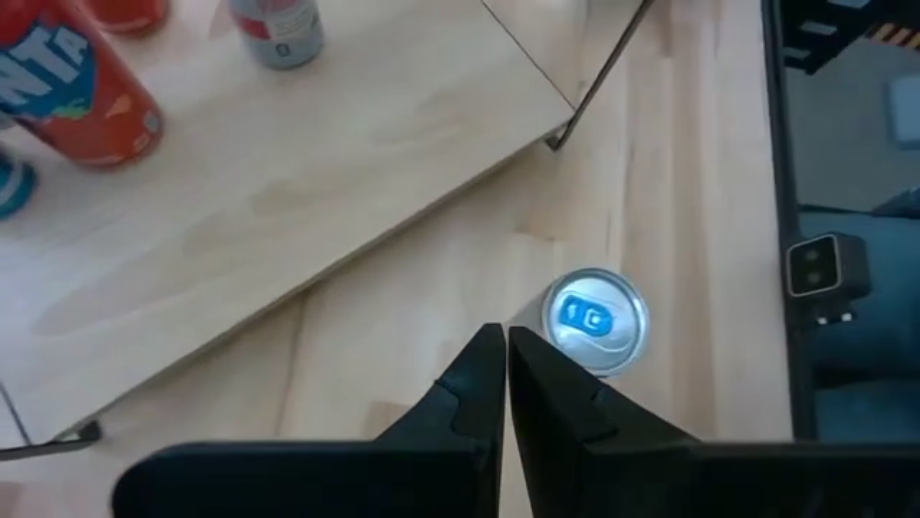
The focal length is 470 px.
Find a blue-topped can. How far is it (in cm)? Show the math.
Position in the image: (595, 310)
Edge pixels: (554, 284), (640, 352)
Size in pixels = sqrt((640 - 554)^2 + (352 - 284)^2) = 110 px
True size ≈ 5.0 cm
Distance = focal length * true size / size in pixels = 470 * 5.0 / 110 = 21.4 cm
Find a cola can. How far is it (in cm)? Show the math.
Position in the image: (279, 23)
Edge pixels: (242, 34), (324, 34)
Size in pixels = 324 - 242 = 82 px
True size ≈ 5.5 cm
Distance = focal length * true size / size in pixels = 470 * 5.5 / 82 = 31.5 cm
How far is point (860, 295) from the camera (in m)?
0.335
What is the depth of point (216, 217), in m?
0.301
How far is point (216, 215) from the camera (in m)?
0.301
